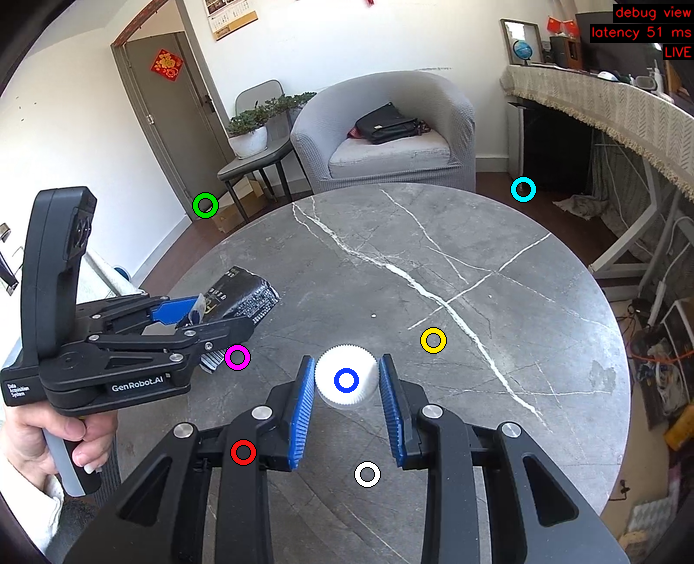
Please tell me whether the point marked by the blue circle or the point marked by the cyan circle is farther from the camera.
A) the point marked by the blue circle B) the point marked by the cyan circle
B

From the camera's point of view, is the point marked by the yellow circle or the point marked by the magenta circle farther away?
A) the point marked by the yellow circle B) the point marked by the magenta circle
B

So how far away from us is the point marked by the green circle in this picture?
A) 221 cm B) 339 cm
A

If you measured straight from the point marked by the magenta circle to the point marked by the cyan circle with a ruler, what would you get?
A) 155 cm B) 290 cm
A

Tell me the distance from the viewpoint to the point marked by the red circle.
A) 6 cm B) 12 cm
A

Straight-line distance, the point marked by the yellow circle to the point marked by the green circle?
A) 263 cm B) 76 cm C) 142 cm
A

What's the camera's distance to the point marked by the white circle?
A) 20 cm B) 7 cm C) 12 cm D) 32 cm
C

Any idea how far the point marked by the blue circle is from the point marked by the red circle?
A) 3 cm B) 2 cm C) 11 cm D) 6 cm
D

